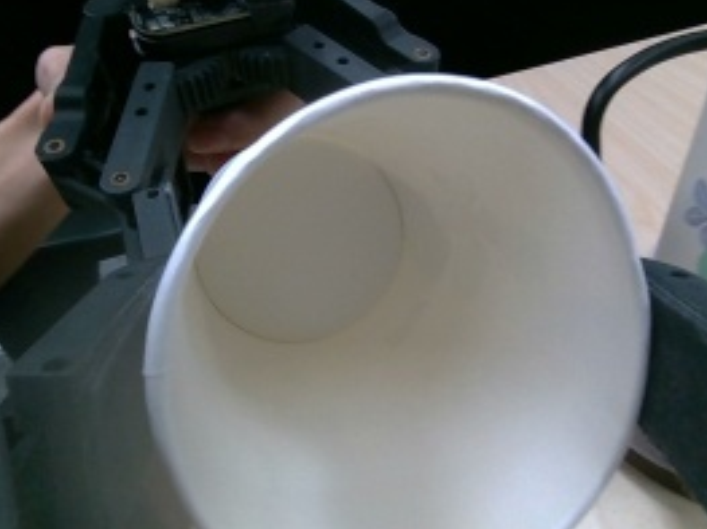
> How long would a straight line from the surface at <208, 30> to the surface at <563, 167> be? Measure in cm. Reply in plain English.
~12.6 cm
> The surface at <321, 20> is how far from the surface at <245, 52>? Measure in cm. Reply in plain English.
Roughly 2.7 cm in a straight line.
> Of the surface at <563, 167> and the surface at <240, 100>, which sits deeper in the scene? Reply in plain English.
The surface at <240, 100> is the more distant one.
